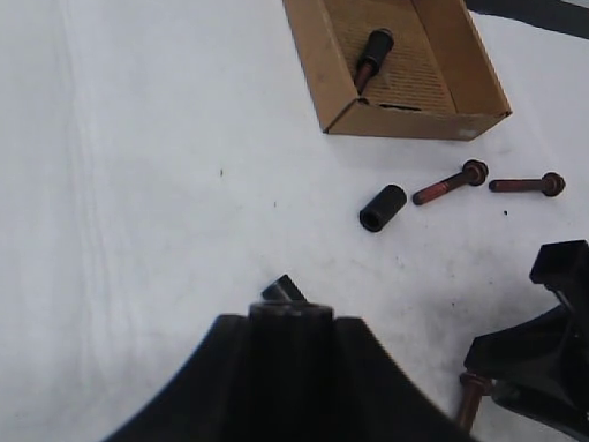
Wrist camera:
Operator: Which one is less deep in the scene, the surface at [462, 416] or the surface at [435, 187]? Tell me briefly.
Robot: The closer one is the surface at [462, 416].
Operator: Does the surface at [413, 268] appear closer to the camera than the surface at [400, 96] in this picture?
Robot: Yep
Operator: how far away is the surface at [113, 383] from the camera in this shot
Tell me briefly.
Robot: Somewhere near 256 mm.
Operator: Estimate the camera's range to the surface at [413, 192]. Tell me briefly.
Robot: About 408 mm.
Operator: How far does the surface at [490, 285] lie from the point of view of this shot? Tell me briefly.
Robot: That's 404 mm.
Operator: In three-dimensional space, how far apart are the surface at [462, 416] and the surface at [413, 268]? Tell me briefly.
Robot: roughly 92 mm
